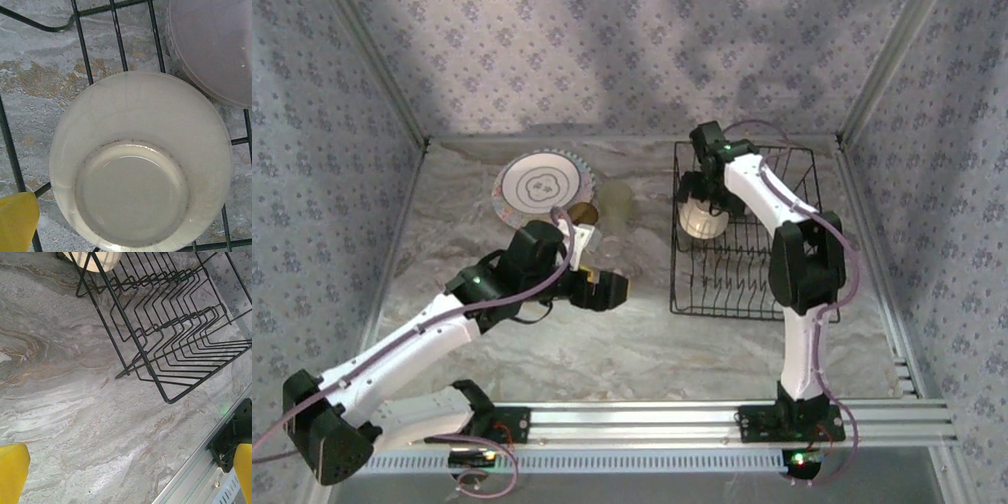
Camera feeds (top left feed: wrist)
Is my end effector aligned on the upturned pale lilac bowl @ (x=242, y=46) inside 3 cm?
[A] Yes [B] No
B

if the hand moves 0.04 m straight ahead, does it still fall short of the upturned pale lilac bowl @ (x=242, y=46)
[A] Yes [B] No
B

